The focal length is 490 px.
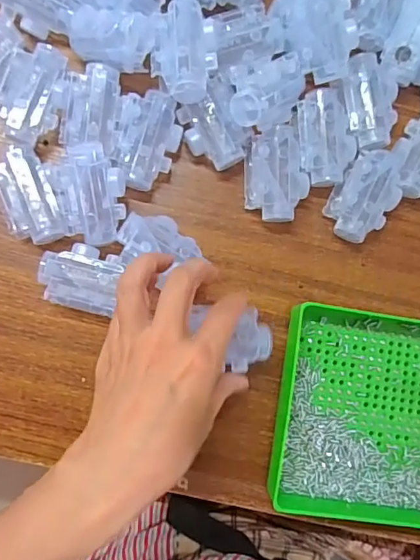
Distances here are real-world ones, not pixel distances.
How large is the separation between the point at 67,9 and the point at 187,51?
0.324 ft

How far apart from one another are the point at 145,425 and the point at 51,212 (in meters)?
0.175

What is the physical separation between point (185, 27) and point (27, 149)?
140mm

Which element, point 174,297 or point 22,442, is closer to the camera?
point 174,297

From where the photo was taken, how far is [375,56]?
378 millimetres

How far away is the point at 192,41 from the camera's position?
0.334 meters

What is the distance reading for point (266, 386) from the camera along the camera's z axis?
380 mm

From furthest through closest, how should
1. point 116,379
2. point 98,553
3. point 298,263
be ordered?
point 98,553 > point 298,263 > point 116,379

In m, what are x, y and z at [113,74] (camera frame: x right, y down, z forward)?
(-0.070, -0.148, 0.352)

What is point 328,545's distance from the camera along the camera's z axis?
443mm

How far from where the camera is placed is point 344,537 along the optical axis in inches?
17.69

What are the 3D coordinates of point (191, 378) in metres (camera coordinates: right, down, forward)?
(-0.010, 0.053, 0.263)

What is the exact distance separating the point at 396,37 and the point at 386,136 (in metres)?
0.072

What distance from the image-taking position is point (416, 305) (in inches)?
15.57

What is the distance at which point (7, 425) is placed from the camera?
36.1cm

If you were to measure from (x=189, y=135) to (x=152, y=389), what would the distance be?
0.196 m

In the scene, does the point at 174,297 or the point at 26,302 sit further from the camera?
the point at 26,302

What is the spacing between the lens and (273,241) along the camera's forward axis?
0.387m

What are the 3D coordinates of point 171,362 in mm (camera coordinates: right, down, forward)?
(-21, 46, 267)

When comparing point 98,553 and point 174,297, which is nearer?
point 174,297

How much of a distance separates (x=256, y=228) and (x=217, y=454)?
178 millimetres

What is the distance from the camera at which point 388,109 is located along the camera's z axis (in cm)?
37.8

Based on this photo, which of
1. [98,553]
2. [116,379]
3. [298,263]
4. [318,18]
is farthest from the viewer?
[98,553]
